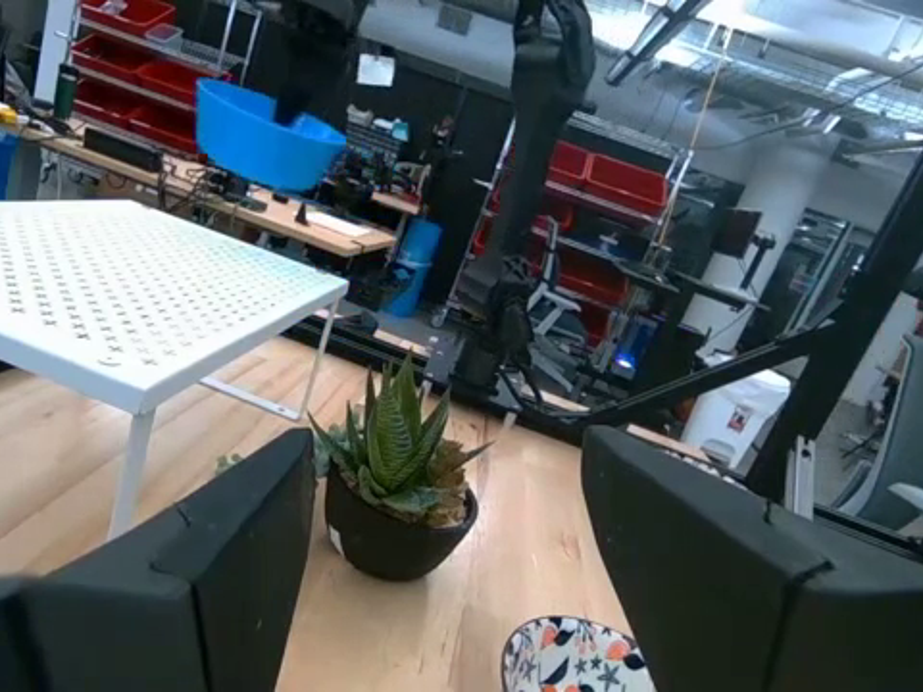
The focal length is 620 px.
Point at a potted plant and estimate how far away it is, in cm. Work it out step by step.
Location: (399, 496)
Edge pixels: (346, 416), (454, 546)
Apparent size = √((454 - 346)² + (546 - 416)²) = 169 px
Real size ≈ 10.4 cm
Distance from the camera = focal length × real size / apparent size = 620 × 10.4 / 169 = 38.2 cm
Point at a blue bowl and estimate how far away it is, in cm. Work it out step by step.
Location: (266, 152)
Edge pixels: (198, 111), (328, 169)
Apparent size = √((328 - 198)² + (169 - 111)²) = 142 px
Real size ≈ 10.2 cm
Distance from the camera = focal length × real size / apparent size = 620 × 10.2 / 142 = 44.5 cm
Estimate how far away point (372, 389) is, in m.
0.40
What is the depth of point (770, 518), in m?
0.07
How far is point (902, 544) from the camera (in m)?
0.75
